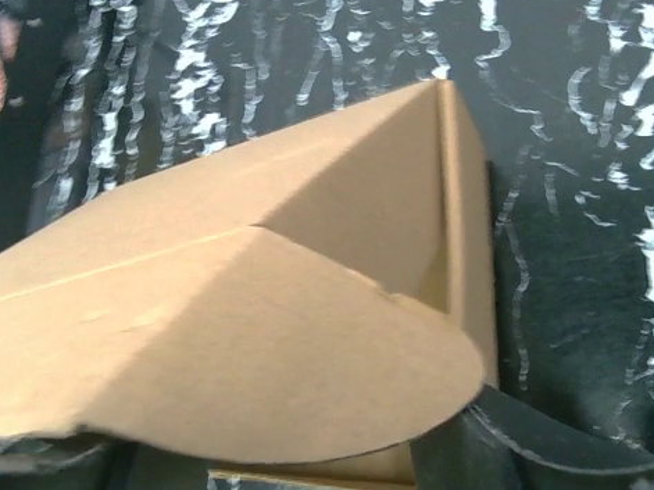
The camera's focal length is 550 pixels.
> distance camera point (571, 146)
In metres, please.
0.290m
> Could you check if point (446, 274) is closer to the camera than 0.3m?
Yes
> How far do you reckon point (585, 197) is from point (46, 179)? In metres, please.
0.497m
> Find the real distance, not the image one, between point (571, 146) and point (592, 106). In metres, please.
0.024m
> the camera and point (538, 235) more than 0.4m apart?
No
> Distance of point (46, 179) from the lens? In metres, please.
0.547m
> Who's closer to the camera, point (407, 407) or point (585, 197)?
Point (407, 407)
